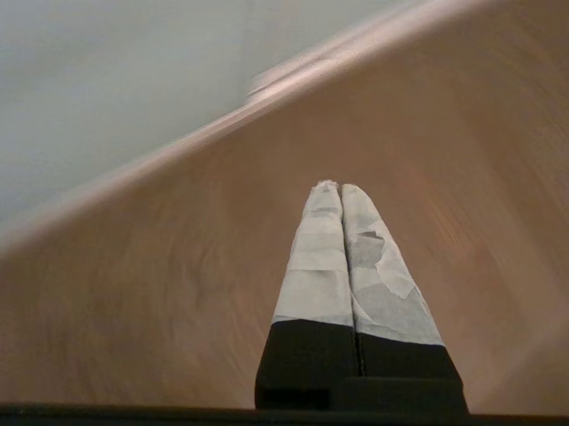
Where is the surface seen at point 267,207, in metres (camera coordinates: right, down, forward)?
(-0.039, -0.013, 0.911)

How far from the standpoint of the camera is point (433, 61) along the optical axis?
105.8cm

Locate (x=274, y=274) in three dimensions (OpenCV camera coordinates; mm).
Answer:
(-22, 145, 889)

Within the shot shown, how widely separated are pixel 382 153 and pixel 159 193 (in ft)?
1.84

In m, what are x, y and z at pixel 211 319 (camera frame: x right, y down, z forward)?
(-0.160, 0.237, 0.851)

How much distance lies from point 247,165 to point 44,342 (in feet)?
1.85

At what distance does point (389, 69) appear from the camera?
3.395 ft

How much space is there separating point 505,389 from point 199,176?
91.7 cm

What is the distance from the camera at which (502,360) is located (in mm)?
933

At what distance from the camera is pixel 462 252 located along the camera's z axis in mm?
980

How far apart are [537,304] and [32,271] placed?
121.3 cm

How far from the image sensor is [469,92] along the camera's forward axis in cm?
106.2

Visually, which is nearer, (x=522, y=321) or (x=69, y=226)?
(x=69, y=226)

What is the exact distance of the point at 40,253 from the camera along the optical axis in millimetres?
813

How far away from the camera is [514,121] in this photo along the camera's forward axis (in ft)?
3.52

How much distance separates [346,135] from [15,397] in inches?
35.40

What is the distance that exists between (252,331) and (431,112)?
74.7 centimetres

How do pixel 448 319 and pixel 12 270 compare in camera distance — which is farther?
pixel 448 319

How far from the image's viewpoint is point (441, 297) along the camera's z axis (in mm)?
948

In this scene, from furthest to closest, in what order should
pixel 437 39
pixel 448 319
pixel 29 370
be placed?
pixel 437 39 → pixel 448 319 → pixel 29 370

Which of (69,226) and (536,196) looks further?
(536,196)

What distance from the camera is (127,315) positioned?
0.82 meters

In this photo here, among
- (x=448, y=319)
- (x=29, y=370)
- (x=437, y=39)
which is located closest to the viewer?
(x=29, y=370)
